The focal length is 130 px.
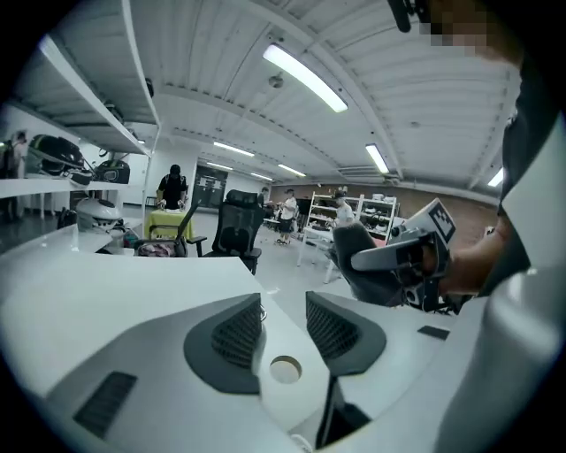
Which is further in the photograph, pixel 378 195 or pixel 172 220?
pixel 378 195

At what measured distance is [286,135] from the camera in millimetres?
2762

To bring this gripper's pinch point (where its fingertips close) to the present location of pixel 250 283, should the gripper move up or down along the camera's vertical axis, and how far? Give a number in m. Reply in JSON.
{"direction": "down", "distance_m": 0.143}

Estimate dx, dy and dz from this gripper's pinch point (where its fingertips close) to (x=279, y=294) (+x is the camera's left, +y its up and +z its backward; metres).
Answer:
(0.049, -0.802, -1.506)

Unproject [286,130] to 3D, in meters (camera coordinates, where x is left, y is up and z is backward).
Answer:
(-0.090, 2.264, -2.720)

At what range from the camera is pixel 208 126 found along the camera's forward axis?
9.417ft

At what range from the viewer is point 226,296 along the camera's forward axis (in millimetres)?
350

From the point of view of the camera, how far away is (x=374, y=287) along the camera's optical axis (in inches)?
5.21

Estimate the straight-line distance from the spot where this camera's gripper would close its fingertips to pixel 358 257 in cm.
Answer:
9.4

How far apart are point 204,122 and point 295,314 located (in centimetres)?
451.0

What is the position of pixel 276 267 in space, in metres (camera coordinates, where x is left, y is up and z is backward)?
(0.107, -0.726, -2.367)

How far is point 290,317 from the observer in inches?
49.36

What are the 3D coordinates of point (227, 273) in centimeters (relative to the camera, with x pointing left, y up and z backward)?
(20.5, -17.4, -47.0)

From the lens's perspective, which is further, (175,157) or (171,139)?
(175,157)

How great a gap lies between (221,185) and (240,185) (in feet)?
2.801

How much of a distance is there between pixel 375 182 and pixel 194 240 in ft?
16.252

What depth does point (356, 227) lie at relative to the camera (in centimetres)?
16.6

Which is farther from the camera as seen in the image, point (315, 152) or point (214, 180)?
point (214, 180)

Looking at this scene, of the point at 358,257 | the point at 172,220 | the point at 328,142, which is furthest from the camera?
the point at 328,142

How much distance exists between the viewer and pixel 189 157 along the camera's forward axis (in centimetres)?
423.8

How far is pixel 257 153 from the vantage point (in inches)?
175.69

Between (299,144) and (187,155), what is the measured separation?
14.075 ft

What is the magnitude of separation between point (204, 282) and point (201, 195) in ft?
19.976

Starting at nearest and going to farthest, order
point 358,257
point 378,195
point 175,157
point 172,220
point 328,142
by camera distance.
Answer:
point 358,257, point 172,220, point 328,142, point 378,195, point 175,157

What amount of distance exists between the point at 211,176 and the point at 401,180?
6933mm

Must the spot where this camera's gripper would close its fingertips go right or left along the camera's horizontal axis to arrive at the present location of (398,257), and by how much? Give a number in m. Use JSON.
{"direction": "right", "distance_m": 0.130}

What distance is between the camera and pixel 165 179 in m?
2.060
